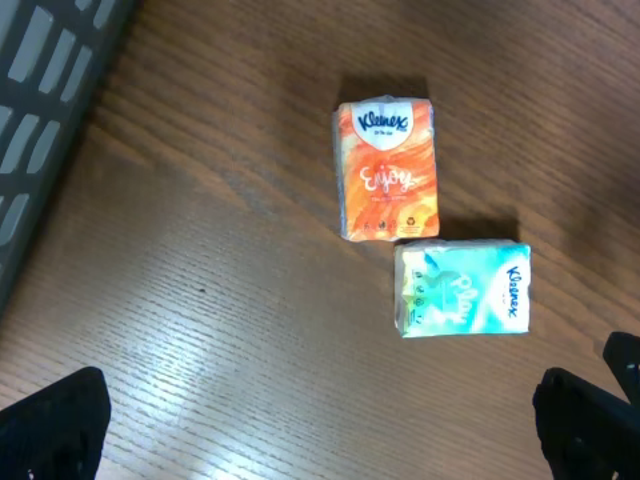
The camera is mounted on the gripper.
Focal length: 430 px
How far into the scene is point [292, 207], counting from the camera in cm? 25.7
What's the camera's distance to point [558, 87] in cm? 26.5
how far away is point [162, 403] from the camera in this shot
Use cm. 26.1
